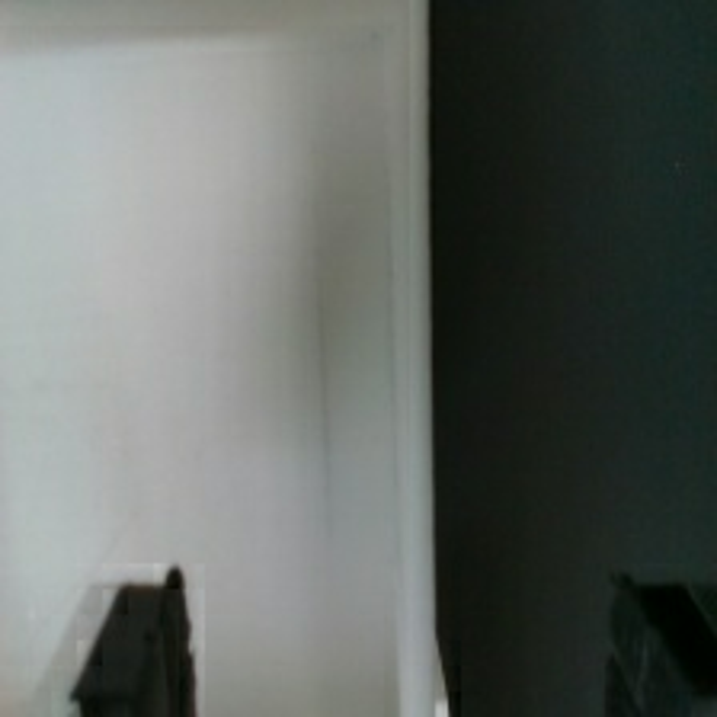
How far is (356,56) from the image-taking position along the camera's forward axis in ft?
0.59

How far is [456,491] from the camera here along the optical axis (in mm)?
205

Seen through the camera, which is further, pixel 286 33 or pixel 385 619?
pixel 385 619

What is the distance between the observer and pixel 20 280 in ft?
0.61

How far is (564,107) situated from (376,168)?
71 millimetres

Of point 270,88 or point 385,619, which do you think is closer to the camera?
point 270,88

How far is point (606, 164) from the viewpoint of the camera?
7.48 inches

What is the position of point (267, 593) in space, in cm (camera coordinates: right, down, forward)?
(-3.9, 5.5, 20.6)

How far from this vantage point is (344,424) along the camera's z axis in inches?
7.75

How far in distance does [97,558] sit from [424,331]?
138 millimetres

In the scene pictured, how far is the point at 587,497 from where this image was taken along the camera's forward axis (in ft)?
0.68

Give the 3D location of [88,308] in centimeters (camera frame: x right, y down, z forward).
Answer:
(-10.2, -0.9, 18.7)

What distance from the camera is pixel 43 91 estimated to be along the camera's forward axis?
177mm

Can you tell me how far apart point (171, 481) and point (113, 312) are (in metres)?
0.04

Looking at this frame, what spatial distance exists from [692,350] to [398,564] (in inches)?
4.97

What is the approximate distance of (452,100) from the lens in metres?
0.18

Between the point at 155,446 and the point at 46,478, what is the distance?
43 millimetres

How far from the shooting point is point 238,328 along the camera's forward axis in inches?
7.49

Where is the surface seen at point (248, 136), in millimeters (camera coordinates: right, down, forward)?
(-41, -44, 181)

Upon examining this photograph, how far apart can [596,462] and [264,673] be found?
0.476 feet
